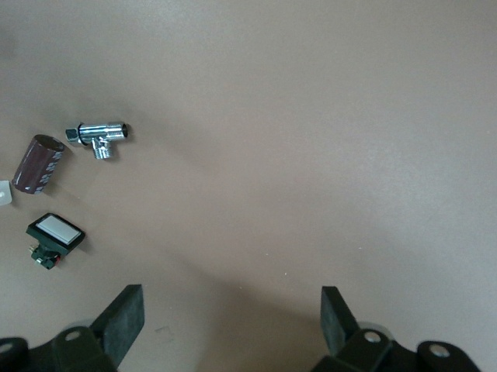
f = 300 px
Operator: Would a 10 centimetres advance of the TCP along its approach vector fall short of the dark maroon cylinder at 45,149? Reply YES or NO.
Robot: YES
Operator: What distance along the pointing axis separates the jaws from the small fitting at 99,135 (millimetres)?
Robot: 156 millimetres
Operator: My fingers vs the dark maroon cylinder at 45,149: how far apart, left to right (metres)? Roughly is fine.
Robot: 0.20 metres to the left
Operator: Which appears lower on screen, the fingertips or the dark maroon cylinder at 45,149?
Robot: the fingertips
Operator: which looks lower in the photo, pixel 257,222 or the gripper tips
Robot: the gripper tips
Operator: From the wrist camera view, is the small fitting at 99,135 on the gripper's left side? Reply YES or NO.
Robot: YES
